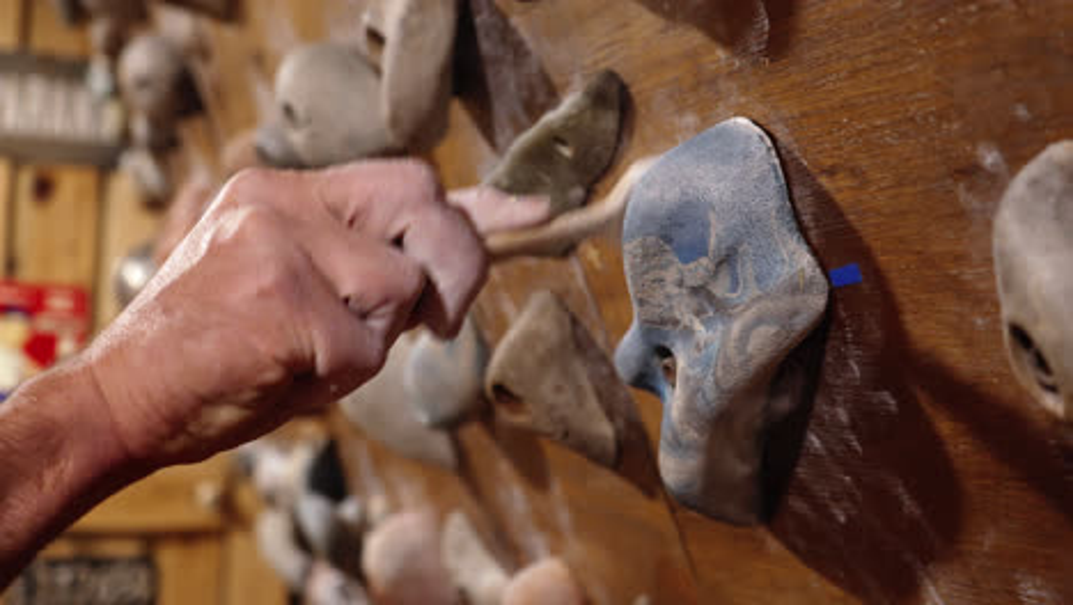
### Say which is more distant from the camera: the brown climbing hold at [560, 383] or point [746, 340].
brown climbing hold at [560, 383]

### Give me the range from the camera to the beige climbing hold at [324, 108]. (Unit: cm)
90.0

